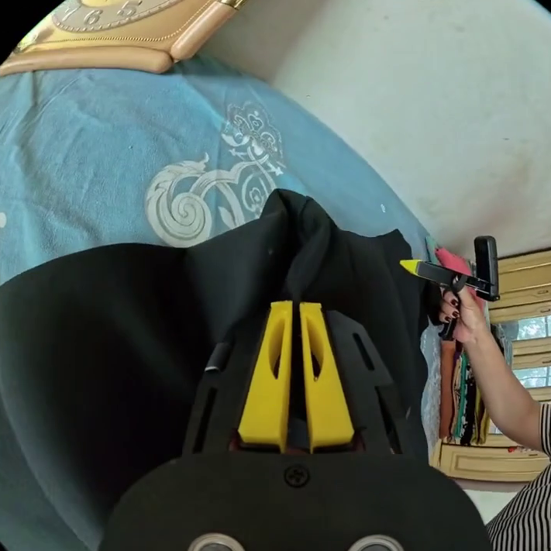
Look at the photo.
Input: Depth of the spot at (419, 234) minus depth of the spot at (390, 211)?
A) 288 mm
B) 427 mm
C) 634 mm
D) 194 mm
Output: D
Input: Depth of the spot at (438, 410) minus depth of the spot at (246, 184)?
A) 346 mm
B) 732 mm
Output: A
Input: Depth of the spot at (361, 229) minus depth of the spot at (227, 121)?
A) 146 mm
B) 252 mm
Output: A
